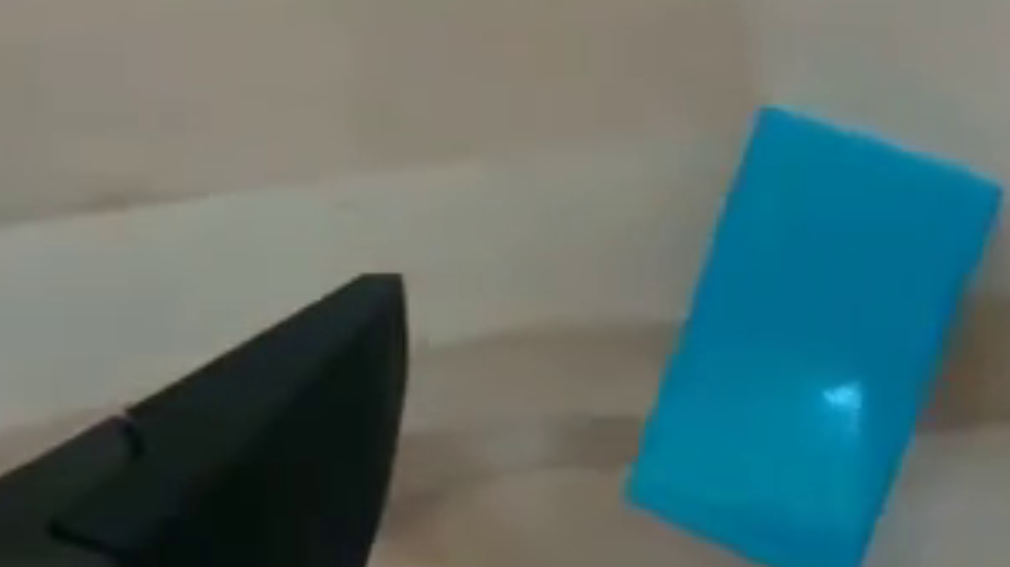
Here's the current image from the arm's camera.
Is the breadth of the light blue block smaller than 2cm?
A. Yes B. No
B. No

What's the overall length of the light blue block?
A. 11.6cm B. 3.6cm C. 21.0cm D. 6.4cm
D. 6.4cm

